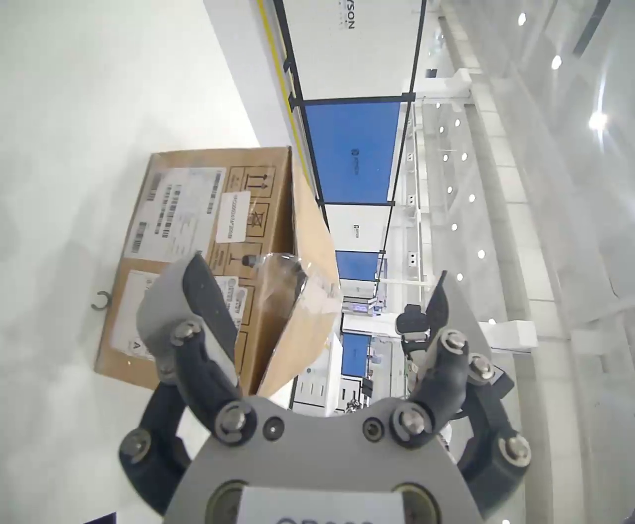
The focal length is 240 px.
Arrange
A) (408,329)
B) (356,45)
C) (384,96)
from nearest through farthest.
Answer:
(408,329), (356,45), (384,96)

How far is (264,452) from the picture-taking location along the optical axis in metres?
0.05

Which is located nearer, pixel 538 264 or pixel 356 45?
pixel 356 45

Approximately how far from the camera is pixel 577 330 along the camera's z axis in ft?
11.88

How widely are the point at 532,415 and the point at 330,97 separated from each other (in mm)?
5945

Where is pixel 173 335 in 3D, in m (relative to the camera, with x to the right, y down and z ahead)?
(-0.049, 0.024, 0.076)

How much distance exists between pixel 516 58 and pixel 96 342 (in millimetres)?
7059

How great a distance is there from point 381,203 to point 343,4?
211.6cm

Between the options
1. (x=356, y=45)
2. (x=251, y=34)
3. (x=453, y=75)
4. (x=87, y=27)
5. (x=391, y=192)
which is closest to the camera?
(x=87, y=27)

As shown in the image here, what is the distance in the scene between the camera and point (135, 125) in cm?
23.5

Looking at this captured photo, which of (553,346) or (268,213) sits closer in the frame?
(268,213)

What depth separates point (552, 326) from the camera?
12.677ft

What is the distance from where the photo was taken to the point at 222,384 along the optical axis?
7.1 cm

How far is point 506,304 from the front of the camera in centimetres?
459.1

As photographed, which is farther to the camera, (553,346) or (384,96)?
(553,346)

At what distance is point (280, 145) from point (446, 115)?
586.8cm

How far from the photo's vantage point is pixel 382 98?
83.60 inches

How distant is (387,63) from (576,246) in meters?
4.25

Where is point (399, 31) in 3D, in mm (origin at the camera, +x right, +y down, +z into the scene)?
(574, -1732, 1665)

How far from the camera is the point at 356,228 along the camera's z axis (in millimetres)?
3784

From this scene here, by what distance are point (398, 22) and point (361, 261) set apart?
3.32 m

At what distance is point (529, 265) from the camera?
4.14 meters

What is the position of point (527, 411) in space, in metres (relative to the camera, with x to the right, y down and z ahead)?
(3.774, 2.741, 4.052)
